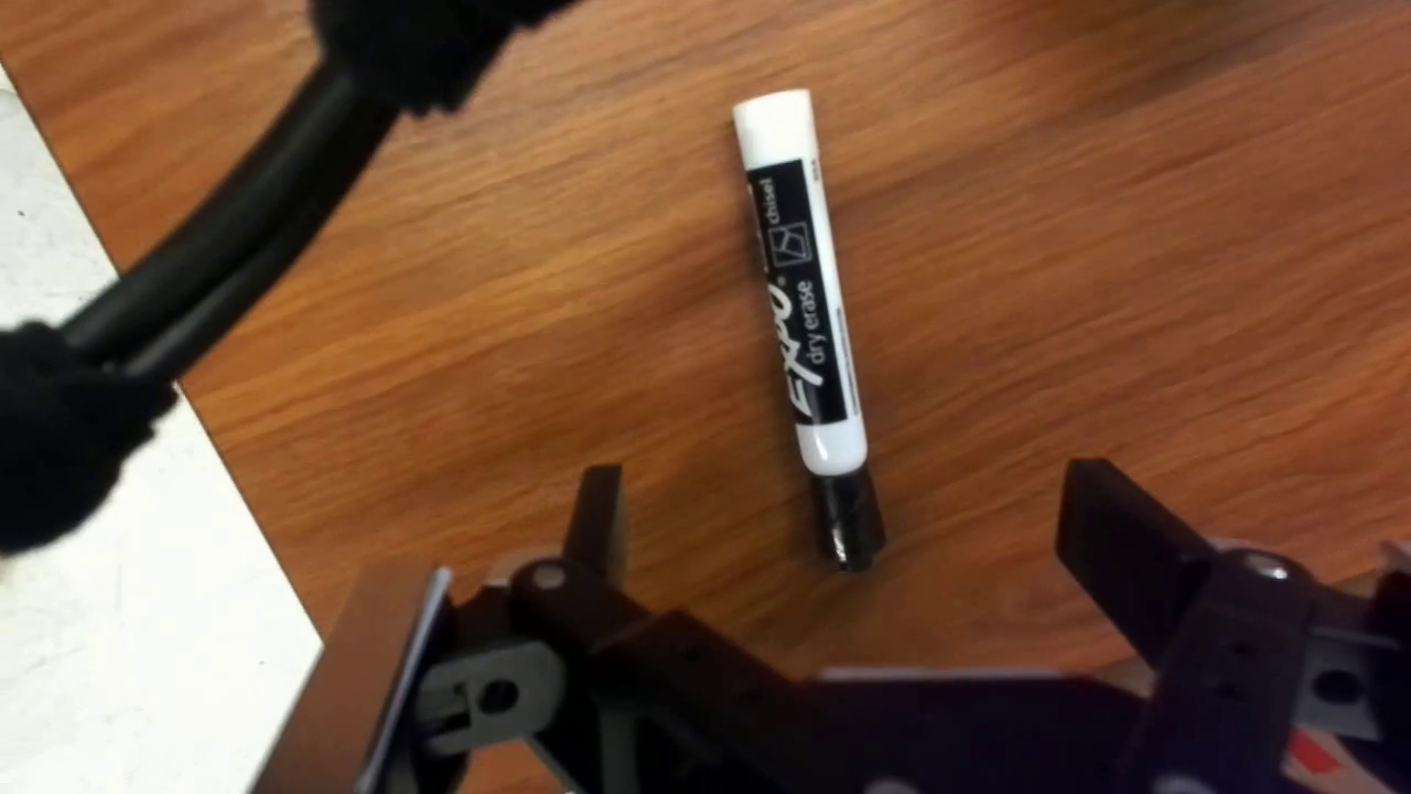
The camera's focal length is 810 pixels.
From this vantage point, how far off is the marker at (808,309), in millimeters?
About 192 millimeters
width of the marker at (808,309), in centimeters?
About 1.7 centimeters
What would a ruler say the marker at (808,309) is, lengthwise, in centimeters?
About 11.9 centimeters
